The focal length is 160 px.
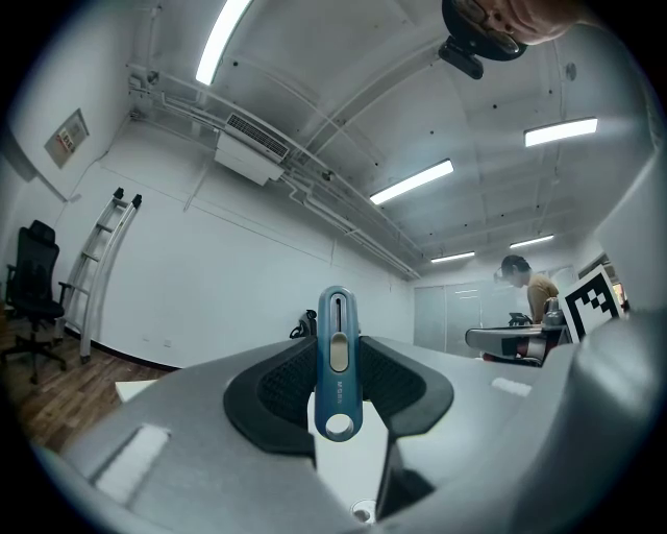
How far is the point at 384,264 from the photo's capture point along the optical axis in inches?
103.62

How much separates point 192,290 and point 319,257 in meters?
1.27

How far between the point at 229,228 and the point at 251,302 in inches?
26.12

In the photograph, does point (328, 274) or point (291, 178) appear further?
point (328, 274)

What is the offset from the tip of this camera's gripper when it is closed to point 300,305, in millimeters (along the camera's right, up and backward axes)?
(-344, -351, -1408)

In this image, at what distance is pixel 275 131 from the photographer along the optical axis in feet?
2.76

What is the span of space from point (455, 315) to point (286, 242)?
9.537ft

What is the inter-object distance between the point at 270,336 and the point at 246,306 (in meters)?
0.34

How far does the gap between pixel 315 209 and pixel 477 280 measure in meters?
2.86

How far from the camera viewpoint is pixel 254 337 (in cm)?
115.8

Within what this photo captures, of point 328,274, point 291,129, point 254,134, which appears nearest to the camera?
point 254,134

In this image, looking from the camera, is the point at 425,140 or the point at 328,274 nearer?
the point at 425,140

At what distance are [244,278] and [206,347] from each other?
2.036ft

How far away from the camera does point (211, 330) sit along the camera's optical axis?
37.05 inches

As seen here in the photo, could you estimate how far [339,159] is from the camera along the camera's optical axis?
1373 mm

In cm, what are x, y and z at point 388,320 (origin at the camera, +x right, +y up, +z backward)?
(88.3, -91.6, -239.4)

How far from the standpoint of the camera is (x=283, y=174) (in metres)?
1.21

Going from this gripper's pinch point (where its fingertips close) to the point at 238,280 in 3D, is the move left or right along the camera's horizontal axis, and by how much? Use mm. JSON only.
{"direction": "left", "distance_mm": 800}

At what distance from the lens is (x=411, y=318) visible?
114.72 inches

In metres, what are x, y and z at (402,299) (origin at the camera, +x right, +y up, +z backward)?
(1.316, -0.673, -2.812)

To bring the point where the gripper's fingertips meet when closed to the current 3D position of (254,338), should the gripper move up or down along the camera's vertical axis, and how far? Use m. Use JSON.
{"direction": "down", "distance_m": 0.564}

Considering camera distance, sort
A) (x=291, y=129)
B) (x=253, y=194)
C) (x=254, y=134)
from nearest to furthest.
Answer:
(x=254, y=134)
(x=291, y=129)
(x=253, y=194)

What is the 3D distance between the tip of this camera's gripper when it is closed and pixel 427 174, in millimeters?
1308

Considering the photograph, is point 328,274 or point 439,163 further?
point 328,274

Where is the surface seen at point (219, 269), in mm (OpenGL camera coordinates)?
(-911, -38, -1078)

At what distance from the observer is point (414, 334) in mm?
2667

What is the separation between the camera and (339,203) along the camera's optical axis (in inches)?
72.87
